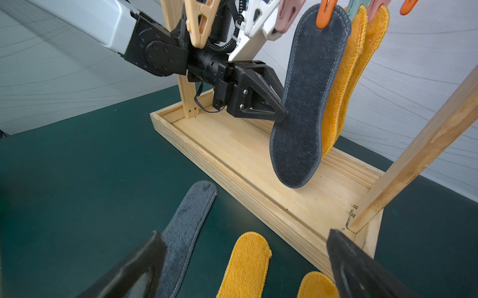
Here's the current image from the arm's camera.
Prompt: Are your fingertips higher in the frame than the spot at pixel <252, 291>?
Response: yes

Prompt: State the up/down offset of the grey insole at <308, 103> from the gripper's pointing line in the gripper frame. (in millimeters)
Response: up 39

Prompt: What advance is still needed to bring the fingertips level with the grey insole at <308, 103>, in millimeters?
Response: 146

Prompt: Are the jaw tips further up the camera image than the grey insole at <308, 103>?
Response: no

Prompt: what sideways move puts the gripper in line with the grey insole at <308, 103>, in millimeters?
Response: right 77

